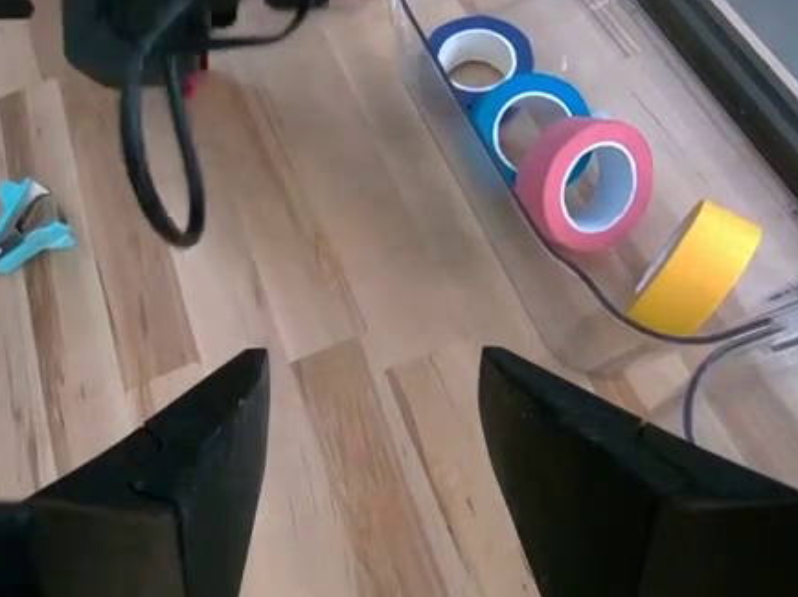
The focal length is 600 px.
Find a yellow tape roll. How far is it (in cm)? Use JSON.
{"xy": [708, 250], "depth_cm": 24.0}
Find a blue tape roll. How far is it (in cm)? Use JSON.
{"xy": [484, 39], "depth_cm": 34.0}
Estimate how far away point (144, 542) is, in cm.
5.1
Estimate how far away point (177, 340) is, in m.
0.326
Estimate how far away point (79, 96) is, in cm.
40.2
